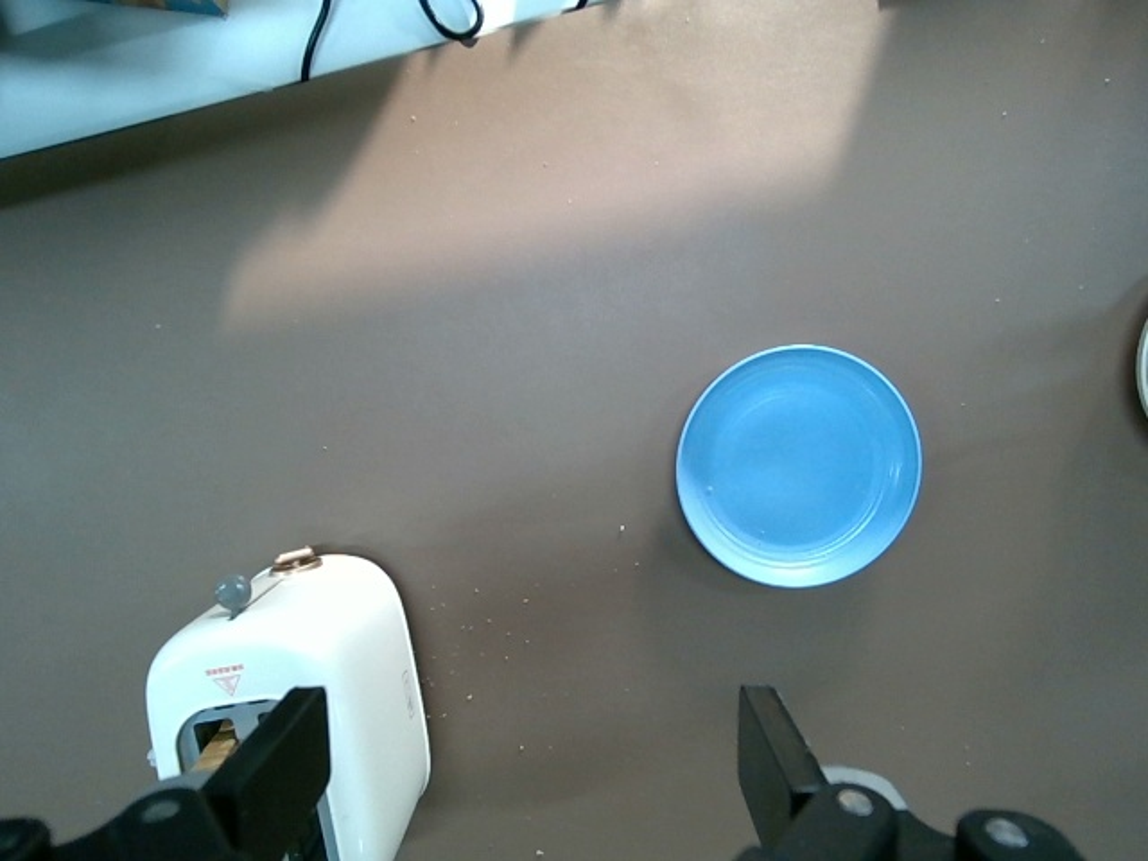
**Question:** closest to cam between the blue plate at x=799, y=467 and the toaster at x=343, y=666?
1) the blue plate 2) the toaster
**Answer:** 2)

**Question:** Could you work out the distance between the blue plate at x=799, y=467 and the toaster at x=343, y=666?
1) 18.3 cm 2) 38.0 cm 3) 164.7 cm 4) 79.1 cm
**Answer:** 2)

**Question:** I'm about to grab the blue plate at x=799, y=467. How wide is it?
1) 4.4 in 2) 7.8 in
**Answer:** 2)

